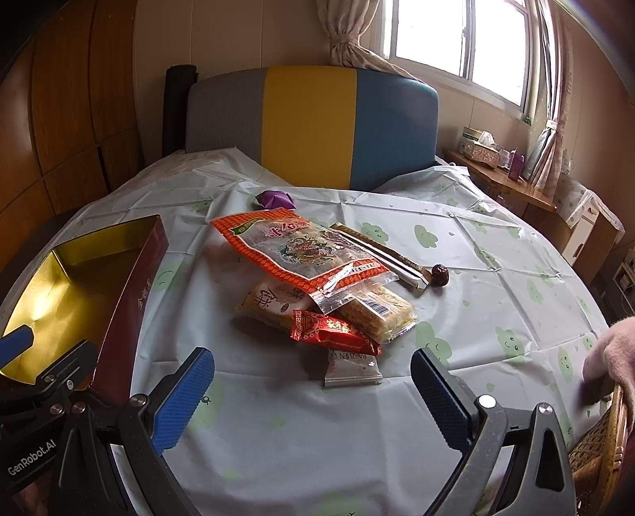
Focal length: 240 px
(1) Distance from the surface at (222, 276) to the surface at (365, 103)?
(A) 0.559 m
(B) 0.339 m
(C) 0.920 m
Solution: (C) 0.920 m
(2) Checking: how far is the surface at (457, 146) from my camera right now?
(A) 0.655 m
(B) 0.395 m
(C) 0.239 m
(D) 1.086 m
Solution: (D) 1.086 m
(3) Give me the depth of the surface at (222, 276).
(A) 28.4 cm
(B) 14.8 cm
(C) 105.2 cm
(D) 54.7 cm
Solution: (A) 28.4 cm
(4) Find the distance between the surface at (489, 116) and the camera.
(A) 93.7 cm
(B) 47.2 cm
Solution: (A) 93.7 cm
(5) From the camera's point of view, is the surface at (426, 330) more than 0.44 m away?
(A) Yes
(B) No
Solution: (B) No
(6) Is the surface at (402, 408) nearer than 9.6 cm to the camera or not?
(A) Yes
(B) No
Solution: (B) No
